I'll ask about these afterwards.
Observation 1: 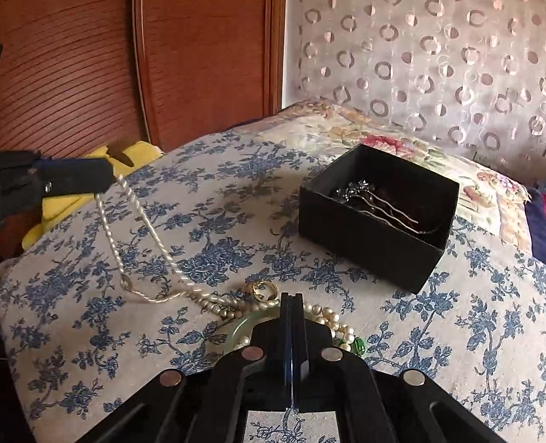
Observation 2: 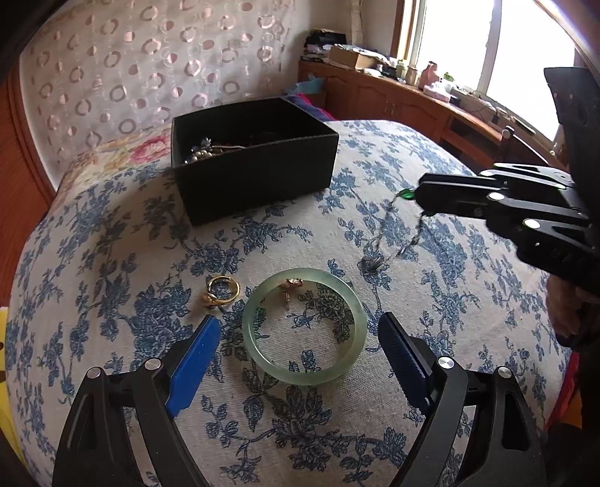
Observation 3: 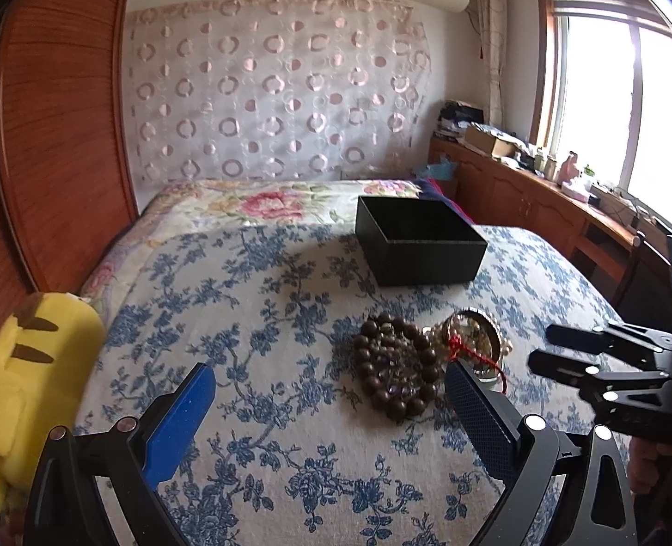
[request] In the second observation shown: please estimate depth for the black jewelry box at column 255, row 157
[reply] 14.7 cm.
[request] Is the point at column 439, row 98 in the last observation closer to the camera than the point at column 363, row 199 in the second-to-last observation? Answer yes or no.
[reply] No.
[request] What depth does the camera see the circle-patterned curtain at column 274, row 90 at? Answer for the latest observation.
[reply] 168.1 cm.
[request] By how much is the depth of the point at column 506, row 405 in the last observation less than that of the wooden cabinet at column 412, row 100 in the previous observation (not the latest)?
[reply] 92.9 cm.
